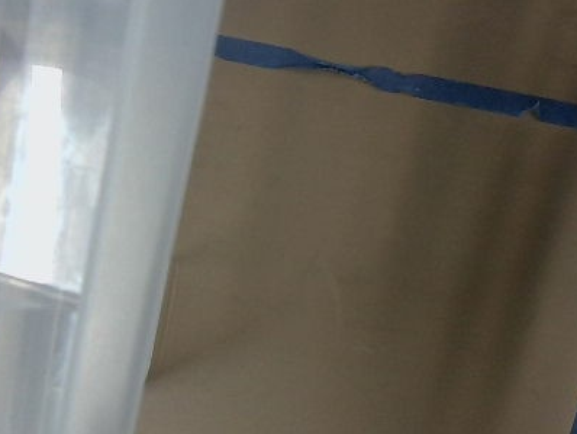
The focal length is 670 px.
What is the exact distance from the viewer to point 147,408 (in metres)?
0.336

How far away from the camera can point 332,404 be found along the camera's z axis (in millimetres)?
322

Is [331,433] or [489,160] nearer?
[489,160]

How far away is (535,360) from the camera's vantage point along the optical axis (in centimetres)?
30.3

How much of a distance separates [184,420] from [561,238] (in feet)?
0.655

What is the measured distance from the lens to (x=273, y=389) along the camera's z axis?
325 mm

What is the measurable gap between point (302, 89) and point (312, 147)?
26 mm

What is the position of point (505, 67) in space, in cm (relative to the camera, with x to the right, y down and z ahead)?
(9.2, -6.4, 28.0)

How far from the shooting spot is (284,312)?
1.037ft

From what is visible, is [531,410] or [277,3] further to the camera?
[531,410]

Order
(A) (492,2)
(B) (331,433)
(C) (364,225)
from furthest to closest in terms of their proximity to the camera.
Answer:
(B) (331,433), (C) (364,225), (A) (492,2)

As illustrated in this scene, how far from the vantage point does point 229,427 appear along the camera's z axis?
1.090 feet

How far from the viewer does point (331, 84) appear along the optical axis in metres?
0.292

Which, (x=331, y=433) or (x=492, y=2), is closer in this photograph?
(x=492, y=2)

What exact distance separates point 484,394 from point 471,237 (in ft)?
0.251

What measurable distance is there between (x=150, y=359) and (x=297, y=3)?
0.179 metres

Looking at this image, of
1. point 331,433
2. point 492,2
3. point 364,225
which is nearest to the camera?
point 492,2

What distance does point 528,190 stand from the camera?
0.288 m

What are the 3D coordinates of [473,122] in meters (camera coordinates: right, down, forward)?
(0.080, -0.041, 0.286)

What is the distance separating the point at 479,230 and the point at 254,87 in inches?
4.65

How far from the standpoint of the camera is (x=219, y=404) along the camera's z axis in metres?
0.330

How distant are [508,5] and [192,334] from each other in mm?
206

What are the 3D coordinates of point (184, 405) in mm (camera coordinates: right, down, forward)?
(-51, 93, 333)
